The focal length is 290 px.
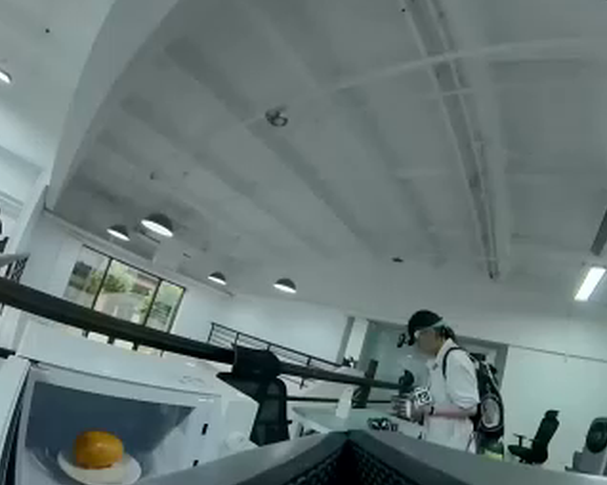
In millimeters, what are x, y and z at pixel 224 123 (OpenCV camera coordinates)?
(-1059, -1601, 3809)

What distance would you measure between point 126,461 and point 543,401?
5985mm

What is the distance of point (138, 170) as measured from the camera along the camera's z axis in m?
5.018

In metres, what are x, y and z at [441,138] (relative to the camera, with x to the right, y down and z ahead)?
(1.453, -1.172, 2.891)

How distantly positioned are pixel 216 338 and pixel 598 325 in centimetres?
755.0

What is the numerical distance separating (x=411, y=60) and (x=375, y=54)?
0.320m

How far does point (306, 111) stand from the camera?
3.277 metres

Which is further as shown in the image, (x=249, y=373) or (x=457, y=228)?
(x=457, y=228)

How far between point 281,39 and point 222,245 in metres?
4.598

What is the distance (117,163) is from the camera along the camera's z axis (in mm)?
4895

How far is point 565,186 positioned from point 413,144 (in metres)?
1.840

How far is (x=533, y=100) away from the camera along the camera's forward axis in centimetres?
199.5

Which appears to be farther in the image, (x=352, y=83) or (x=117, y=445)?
(x=352, y=83)

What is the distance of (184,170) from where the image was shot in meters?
4.809

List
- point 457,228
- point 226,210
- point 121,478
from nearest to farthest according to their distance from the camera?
point 121,478 < point 457,228 < point 226,210

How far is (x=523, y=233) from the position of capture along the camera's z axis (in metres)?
3.598

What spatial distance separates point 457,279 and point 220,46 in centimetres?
548.1

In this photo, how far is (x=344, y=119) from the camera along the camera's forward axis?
3.198 meters

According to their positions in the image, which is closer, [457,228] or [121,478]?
[121,478]

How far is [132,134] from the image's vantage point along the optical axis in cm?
421.8

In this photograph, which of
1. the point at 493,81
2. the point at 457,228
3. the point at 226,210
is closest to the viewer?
the point at 493,81

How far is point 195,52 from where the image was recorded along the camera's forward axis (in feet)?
9.538

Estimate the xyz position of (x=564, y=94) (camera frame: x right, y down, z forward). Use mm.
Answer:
(2099, -1365, 1789)
